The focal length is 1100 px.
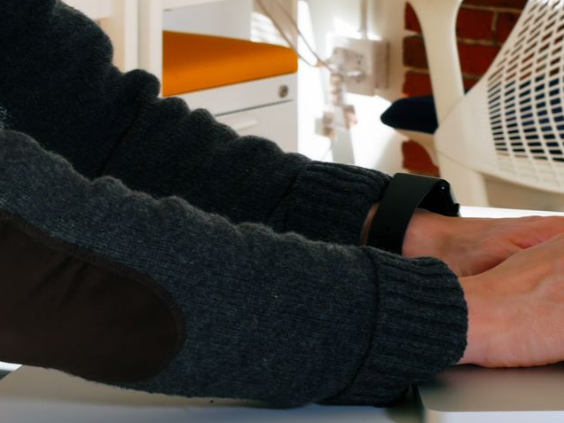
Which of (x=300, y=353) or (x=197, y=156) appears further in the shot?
(x=197, y=156)

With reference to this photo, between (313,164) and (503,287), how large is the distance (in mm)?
178

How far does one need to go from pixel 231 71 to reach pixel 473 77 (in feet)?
2.95

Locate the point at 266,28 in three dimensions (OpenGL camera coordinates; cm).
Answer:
(-4, 51, -310)

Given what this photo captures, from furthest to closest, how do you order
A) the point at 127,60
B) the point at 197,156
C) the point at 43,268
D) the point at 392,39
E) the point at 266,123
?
the point at 392,39
the point at 266,123
the point at 127,60
the point at 197,156
the point at 43,268

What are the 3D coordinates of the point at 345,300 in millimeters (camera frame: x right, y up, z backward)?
(28, -39, -487)

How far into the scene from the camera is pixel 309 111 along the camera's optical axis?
3.25m

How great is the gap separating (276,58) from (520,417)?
1.60 metres

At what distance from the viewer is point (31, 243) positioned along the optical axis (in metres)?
0.45

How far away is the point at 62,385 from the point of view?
0.56 m

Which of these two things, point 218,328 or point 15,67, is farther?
point 15,67

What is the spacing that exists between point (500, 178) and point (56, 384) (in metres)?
1.25

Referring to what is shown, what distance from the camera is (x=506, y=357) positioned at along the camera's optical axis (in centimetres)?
53

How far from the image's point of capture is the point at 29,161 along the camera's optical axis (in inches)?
18.1

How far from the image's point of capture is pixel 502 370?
0.53m

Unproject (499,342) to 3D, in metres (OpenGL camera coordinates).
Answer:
(0.10, -0.06, -0.53)

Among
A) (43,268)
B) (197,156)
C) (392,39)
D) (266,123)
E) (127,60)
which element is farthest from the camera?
(392,39)

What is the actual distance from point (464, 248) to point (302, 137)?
2.58 m

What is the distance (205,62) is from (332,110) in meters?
1.28

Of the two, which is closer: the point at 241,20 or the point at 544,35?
the point at 544,35

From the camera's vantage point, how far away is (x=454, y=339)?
508 mm

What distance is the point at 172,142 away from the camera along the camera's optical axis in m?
0.71

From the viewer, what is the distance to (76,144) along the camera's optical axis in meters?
0.73
